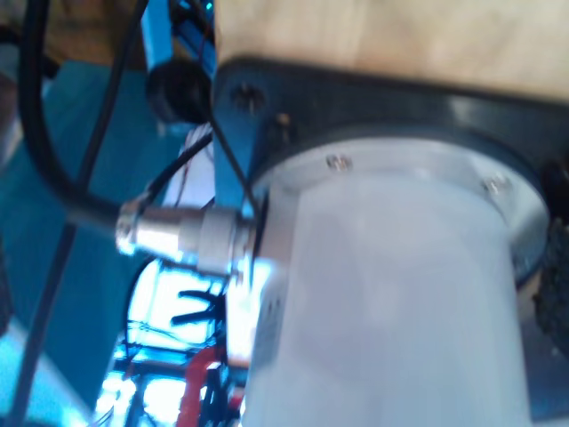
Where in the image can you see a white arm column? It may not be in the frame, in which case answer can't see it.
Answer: <383, 310>
